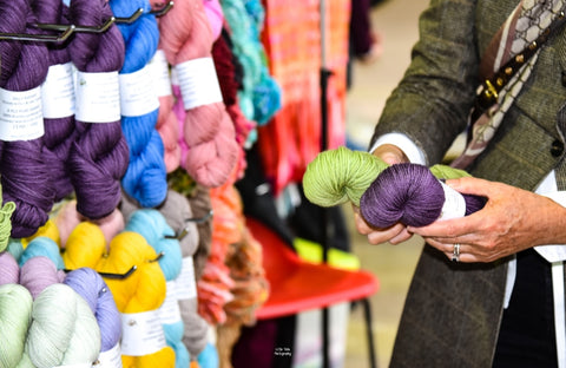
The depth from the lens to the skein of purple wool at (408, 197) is 162 cm.
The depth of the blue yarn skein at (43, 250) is 166 cm.
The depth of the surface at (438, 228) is 163 cm.
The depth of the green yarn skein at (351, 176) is 165 cm.
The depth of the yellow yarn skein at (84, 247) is 171 cm.
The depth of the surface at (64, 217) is 176 cm.
